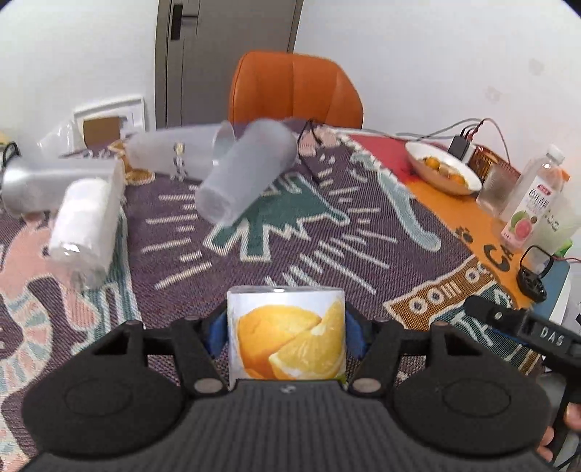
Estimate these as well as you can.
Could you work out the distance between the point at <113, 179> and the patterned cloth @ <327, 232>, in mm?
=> 246 millimetres
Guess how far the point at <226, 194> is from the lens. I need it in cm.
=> 26.3 centimetres
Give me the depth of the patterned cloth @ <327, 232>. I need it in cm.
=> 31.3 centimetres
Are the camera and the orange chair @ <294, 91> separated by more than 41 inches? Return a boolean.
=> false
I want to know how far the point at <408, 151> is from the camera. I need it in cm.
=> 50.3 centimetres
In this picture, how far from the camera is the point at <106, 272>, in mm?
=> 200 millimetres
